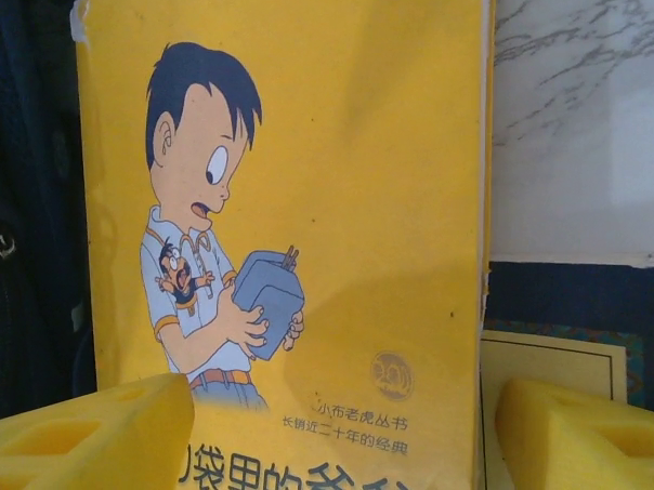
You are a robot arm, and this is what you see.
If the next step is backing off from the navy-blue booklet, which way, right or left in the camera image, should the gripper head? Answer: Left.
If sunlight bounced off a mirror at the yellow paperback and landed on the navy-blue booklet, which way in the frame would the reflected light travel, right or left? Answer: Right.
